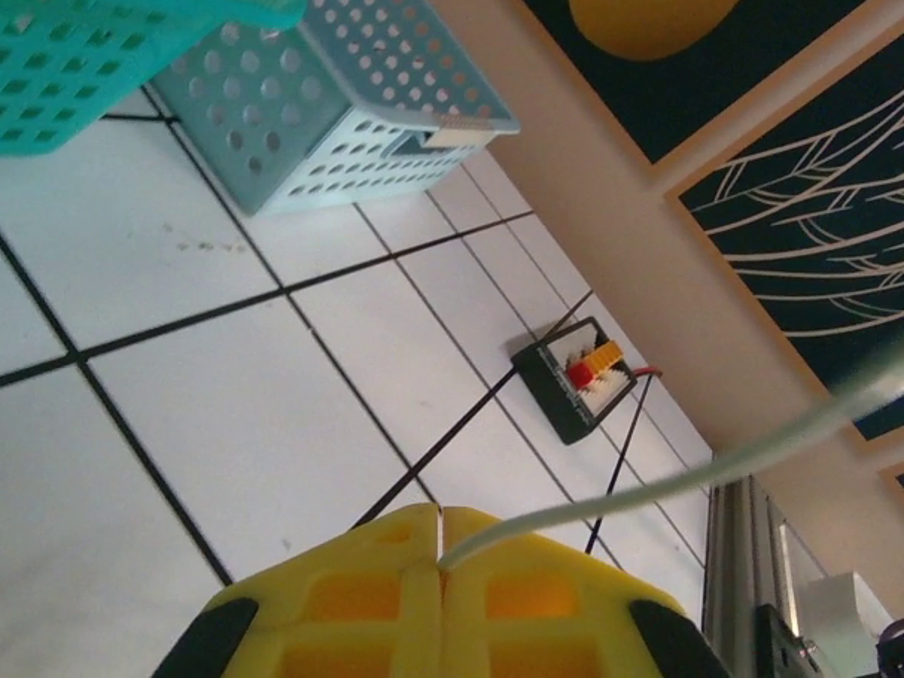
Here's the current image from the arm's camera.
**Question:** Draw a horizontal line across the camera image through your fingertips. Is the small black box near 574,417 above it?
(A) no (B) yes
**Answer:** B

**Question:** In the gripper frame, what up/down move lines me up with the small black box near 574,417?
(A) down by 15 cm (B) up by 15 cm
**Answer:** A

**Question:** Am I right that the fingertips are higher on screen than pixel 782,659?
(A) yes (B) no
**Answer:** A

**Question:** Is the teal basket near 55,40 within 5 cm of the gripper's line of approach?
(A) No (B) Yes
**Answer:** A

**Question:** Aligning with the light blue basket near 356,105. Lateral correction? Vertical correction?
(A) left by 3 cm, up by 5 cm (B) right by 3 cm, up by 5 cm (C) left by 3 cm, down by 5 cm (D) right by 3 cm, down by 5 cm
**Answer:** A

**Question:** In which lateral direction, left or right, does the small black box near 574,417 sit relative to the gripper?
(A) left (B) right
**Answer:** B

